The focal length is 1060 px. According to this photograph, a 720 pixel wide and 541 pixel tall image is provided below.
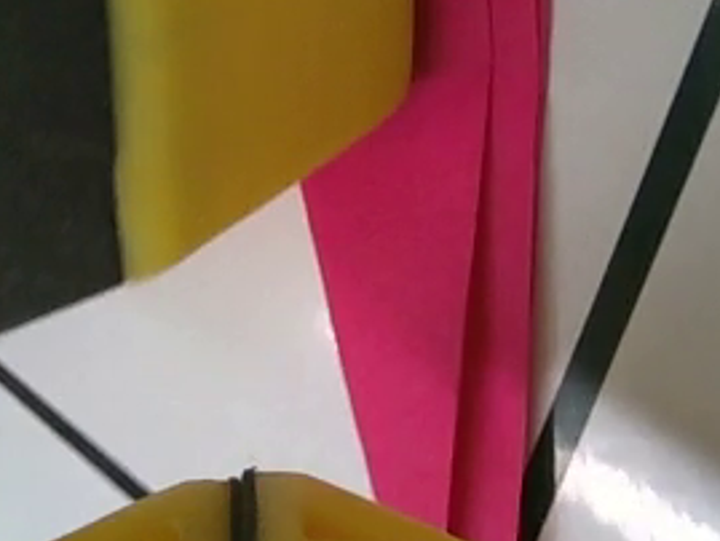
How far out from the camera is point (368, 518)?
84 mm

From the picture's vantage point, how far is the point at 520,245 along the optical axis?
0.373ft

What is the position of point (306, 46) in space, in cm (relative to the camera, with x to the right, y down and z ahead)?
(-0.5, -2.1, 9.8)

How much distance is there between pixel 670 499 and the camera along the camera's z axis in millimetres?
112

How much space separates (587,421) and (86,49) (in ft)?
0.212

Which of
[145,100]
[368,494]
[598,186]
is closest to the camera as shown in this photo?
[145,100]

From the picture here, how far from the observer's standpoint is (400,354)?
0.124 metres

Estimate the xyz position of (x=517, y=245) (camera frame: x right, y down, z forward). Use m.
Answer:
(0.016, -0.003, 0.114)

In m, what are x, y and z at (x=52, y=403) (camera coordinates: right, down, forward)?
(-0.049, 0.021, 0.167)

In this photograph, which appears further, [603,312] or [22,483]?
[22,483]

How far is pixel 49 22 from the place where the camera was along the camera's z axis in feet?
0.267

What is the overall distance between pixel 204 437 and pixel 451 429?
0.136 feet

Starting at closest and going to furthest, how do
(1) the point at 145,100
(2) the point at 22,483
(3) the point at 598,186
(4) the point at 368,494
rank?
(1) the point at 145,100
(3) the point at 598,186
(4) the point at 368,494
(2) the point at 22,483

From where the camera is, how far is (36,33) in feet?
0.267

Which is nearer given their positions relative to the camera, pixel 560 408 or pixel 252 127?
pixel 252 127

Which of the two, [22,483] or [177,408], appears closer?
[177,408]

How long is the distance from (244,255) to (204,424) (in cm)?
2.6

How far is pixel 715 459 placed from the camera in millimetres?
108

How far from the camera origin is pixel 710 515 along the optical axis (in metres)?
0.110

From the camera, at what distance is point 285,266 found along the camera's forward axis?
13.4cm

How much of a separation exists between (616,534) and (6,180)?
2.82 inches
